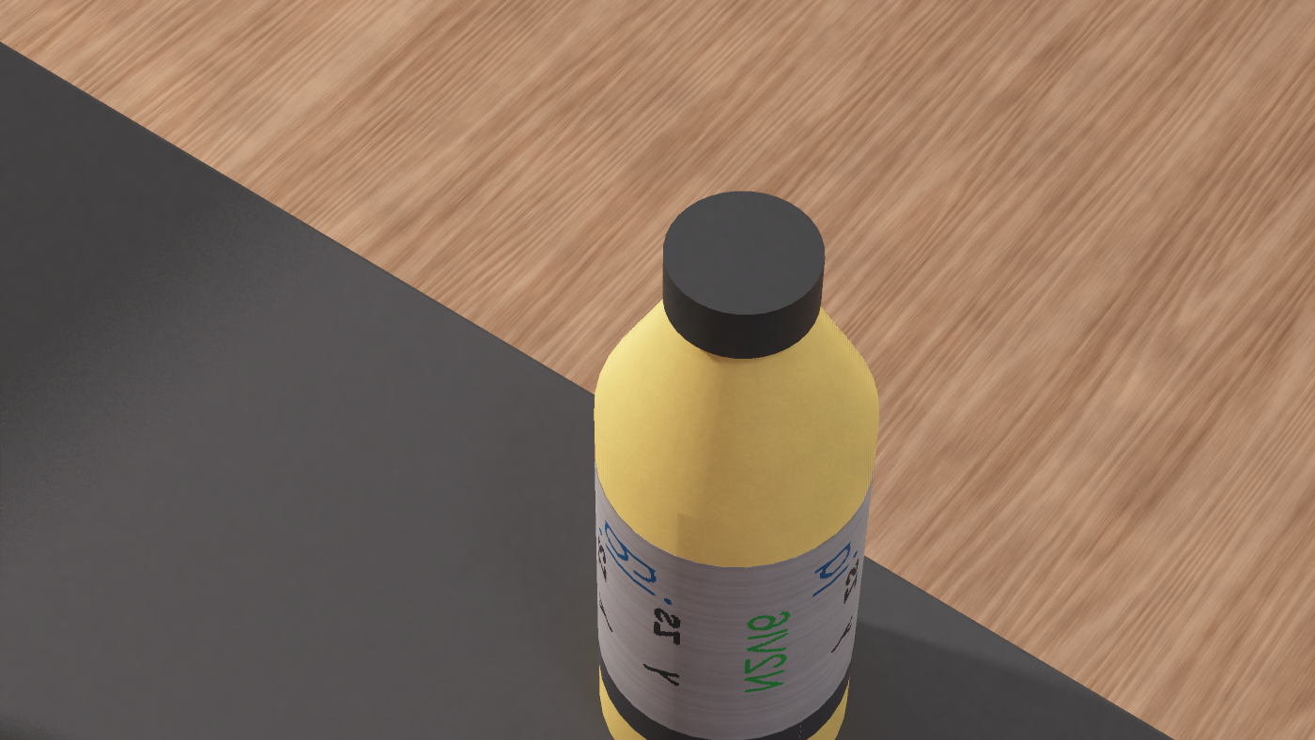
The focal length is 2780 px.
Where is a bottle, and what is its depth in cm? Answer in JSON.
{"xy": [733, 488], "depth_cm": 53.0}
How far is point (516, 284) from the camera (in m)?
1.914
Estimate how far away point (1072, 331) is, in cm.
189.1
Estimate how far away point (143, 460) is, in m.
0.674
